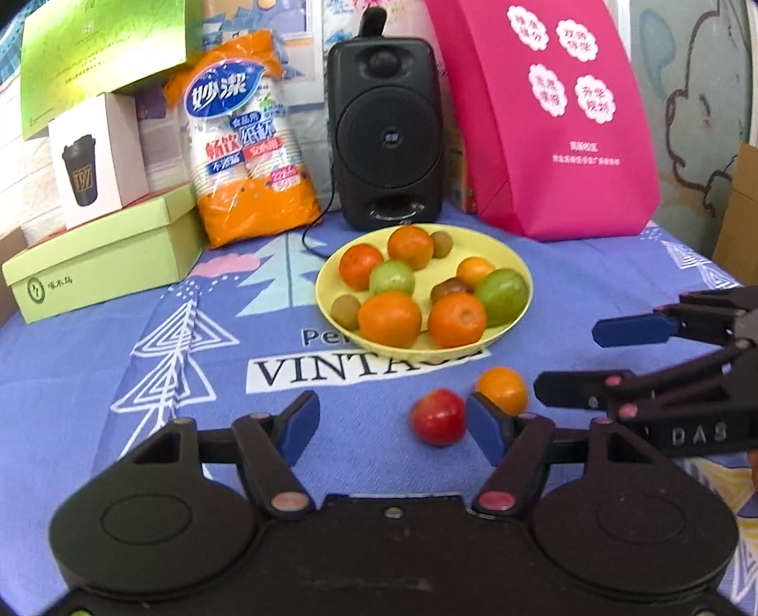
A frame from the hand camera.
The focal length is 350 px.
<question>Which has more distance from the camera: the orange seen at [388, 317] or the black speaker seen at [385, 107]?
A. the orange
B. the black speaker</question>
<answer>B</answer>
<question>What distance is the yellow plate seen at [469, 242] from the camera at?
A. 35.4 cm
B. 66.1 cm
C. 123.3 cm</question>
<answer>A</answer>
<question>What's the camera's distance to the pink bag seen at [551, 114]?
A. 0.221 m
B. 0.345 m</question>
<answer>B</answer>
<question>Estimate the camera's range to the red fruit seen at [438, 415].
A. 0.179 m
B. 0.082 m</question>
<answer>A</answer>
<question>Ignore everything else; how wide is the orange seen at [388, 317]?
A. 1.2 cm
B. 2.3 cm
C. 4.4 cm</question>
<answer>C</answer>
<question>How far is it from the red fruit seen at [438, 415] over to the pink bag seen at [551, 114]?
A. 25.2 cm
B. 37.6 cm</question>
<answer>B</answer>
